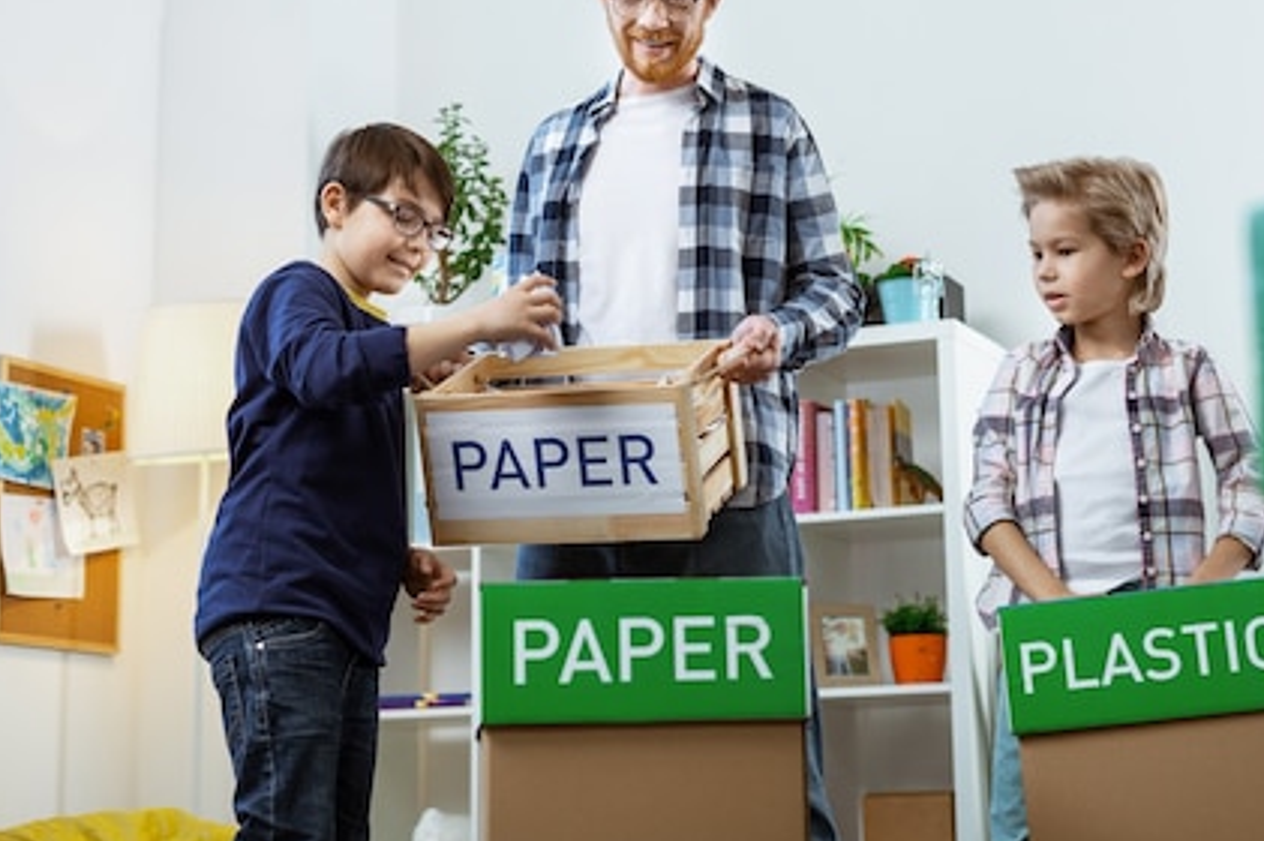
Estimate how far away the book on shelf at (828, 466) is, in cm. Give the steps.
Edge pixels: (825, 406), (828, 513)
Actual size ≈ 18.5 cm
Size in the image = √((828 − 825)² + (513 − 406)²) = 107 px
Focal length ≈ 2150 px
Depth = focal length × actual size ÷ size in the image = 2150 × 18.5 ÷ 107 = 371.7 cm
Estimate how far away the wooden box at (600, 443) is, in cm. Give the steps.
Edge pixels: (420, 455), (745, 438)
Actual size ≈ 29.4 cm
Size in the image = √((745 − 420)² + (455 − 438)²) = 325 px
Depth = focal length × actual size ÷ size in the image = 2150 × 29.4 ÷ 325 = 194.5 cm
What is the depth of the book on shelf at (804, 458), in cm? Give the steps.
Edge pixels: (804, 400), (804, 514)
Actual size ≈ 19.6 cm
Size in the image = 514 − 400 = 114 px
Depth = focal length × actual size ÷ size in the image = 2150 × 19.6 ÷ 114 = 369.6 cm
